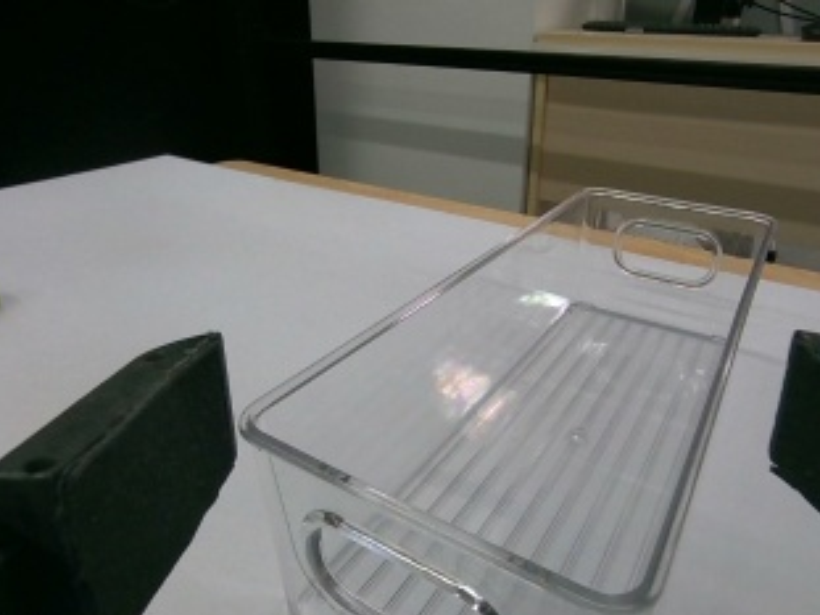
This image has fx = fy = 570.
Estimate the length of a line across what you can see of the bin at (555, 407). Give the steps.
Real size ≈ 11.5 cm
Opposite edges: (243, 410), (718, 410)
Size in pixels = 718 - 243 = 475 px
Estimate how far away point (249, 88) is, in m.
1.51
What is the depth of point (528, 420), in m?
0.25
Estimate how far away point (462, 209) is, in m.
0.59
